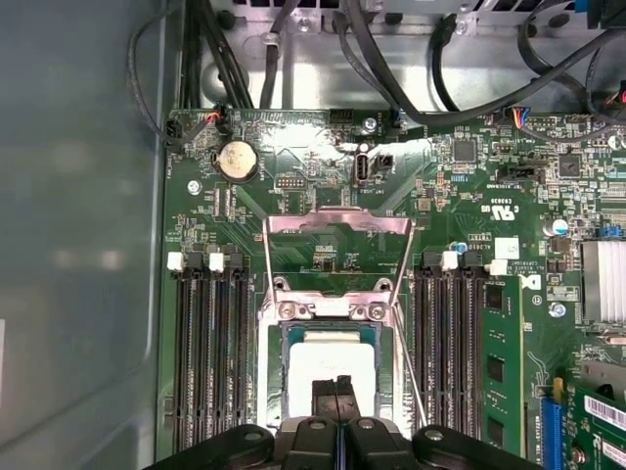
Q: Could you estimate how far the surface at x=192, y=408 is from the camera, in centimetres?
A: 19.8 cm
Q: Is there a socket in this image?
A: yes
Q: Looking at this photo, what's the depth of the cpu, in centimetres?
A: 19.5 cm
